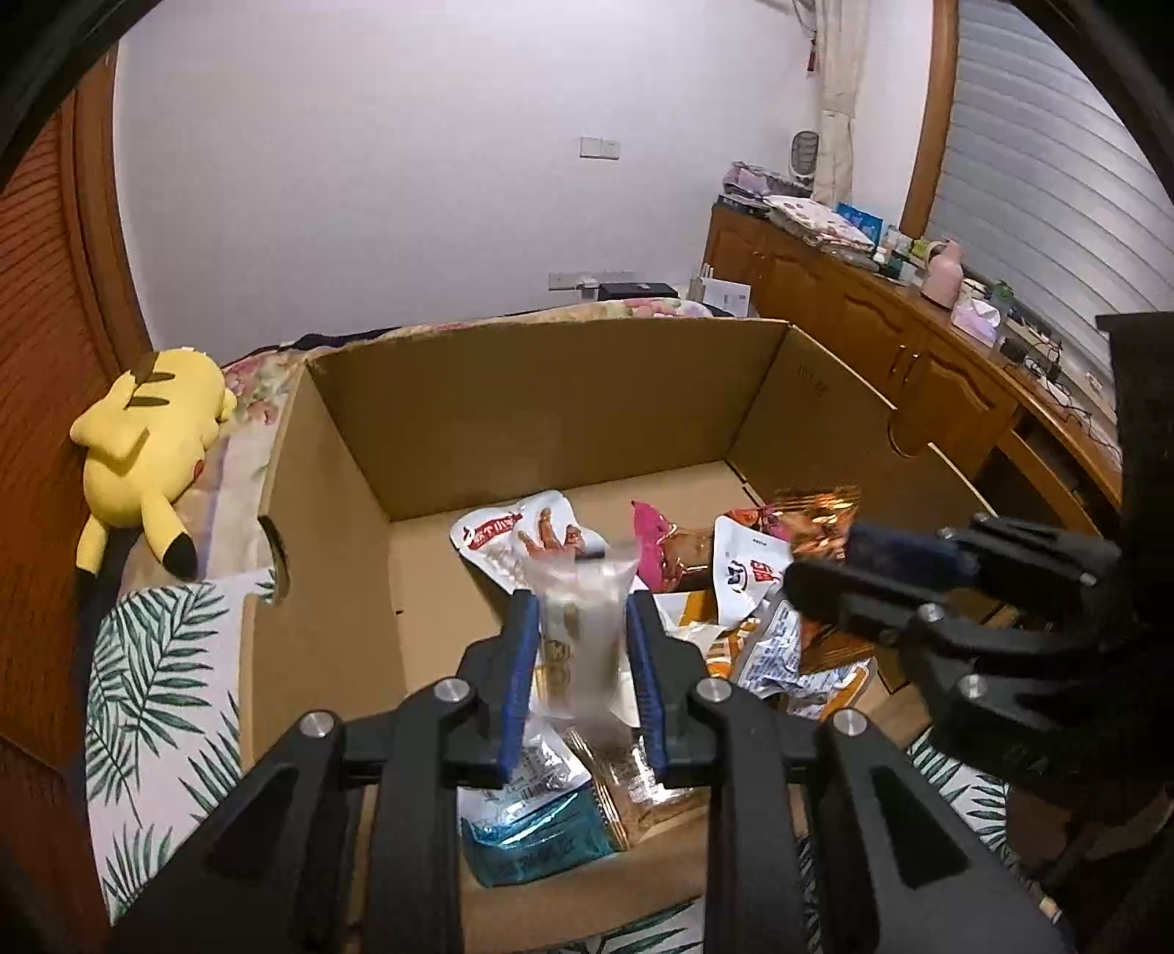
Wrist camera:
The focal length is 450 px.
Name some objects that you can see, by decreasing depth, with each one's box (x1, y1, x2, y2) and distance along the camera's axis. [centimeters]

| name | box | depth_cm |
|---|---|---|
| wooden cabinet | [704, 207, 777, 317] | 167.2 |
| wooden cabinet | [755, 230, 829, 344] | 146.1 |
| wooden cabinet | [823, 269, 922, 402] | 116.3 |
| wooden cabinet | [890, 328, 1018, 477] | 97.8 |
| white snack packet | [450, 490, 606, 594] | 26.6 |
| cardboard box | [241, 316, 985, 954] | 23.2 |
| white snack packet | [712, 516, 792, 629] | 23.2 |

